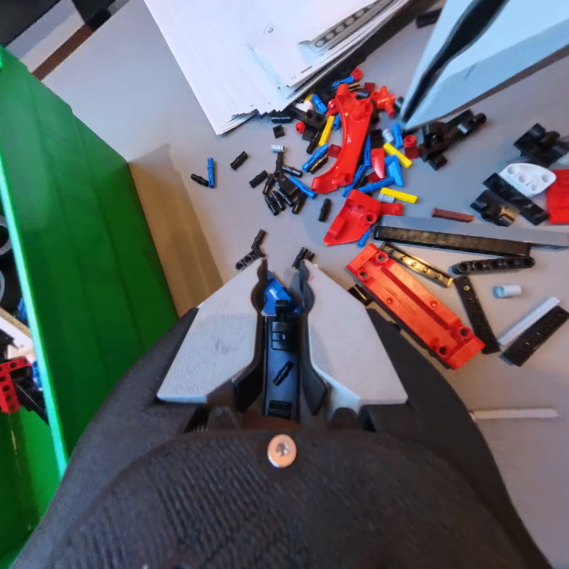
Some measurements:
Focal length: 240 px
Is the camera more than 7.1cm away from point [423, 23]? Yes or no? Yes.
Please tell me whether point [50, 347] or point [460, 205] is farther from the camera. Given point [50, 347] and point [460, 205], the farther one from the lens is point [460, 205].
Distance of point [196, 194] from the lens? Relative to the camera, point [196, 194] sits at a depth of 20.0cm.
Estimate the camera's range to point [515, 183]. The depth at point [515, 183] is 14.5cm.
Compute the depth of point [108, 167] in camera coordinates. Measured from the camera, point [108, 167] is 18.3cm away.
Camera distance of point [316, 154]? The depth at point [316, 154] is 17.5cm.
